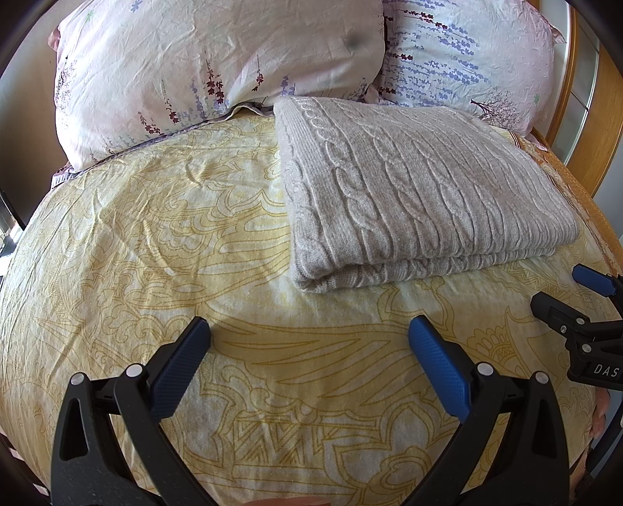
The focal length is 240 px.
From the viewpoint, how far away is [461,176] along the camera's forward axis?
0.389 ft

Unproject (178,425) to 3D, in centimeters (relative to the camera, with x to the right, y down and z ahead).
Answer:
(-6.3, 8.3, 8.0)

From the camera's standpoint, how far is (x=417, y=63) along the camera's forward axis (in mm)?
253

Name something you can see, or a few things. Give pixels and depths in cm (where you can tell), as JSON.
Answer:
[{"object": "grey cable-knit sweater", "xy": [421, 182]}, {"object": "yellow patterned bed cover", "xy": [155, 233], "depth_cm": 15.5}]

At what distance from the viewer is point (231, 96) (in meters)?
0.241

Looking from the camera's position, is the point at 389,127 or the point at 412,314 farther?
the point at 389,127

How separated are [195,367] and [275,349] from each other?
39 mm

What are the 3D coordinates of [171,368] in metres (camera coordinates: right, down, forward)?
(-0.051, 0.042, 0.070)

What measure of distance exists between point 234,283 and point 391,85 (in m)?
0.376

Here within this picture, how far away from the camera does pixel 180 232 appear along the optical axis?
0.155 meters

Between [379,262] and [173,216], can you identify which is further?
[173,216]

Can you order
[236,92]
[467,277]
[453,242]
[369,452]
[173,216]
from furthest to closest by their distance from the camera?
[236,92]
[173,216]
[467,277]
[453,242]
[369,452]

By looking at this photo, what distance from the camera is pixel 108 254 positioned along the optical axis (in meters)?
0.143

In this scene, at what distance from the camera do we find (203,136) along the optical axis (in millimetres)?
253

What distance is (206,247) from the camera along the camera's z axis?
14.6cm

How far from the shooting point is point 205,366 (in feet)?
0.327

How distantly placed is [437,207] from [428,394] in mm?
96
